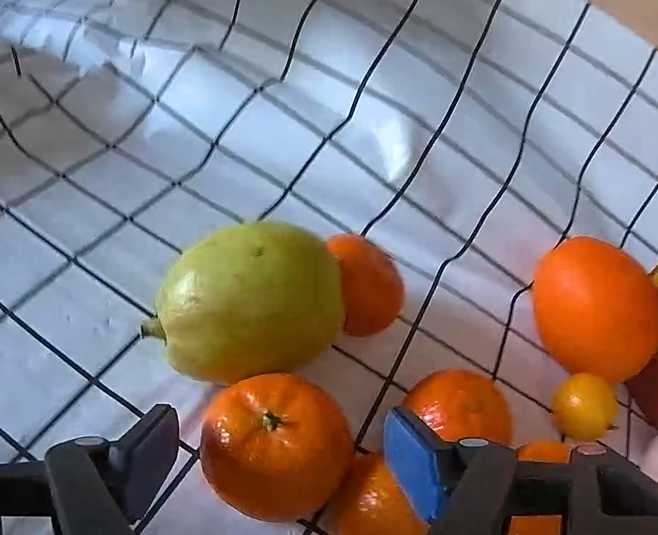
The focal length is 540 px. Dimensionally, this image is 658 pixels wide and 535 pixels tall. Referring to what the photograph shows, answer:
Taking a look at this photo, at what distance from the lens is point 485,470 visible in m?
0.09

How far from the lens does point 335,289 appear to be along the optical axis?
0.596 ft

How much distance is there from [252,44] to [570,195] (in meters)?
0.20

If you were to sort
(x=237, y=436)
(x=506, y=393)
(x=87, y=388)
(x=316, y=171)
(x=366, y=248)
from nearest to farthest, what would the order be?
(x=237, y=436) → (x=87, y=388) → (x=366, y=248) → (x=506, y=393) → (x=316, y=171)

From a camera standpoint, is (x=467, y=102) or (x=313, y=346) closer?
(x=313, y=346)

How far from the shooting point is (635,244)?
0.993 feet

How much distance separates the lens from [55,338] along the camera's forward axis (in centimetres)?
18.5

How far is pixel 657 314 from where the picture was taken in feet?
0.78

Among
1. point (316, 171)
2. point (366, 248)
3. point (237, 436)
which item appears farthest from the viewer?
point (316, 171)

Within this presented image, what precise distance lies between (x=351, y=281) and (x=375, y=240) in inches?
3.08

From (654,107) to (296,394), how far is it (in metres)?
0.27

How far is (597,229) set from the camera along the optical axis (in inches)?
11.63

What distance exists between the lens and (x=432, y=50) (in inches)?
11.31

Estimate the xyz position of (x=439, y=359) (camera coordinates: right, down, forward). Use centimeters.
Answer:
(5.2, 4.2, 24.7)

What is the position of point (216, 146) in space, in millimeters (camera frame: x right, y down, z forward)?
(-60, -66, 282)

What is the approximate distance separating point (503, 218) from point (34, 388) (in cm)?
24.2

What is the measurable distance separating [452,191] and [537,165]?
5.8 cm

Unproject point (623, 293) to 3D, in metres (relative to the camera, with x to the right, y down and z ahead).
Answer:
(0.145, 0.011, 0.236)

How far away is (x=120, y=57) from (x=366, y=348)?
0.22 m

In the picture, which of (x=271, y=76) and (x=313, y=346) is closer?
(x=313, y=346)

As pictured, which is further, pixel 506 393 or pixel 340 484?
pixel 506 393

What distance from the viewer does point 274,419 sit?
152 mm

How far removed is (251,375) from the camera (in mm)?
174
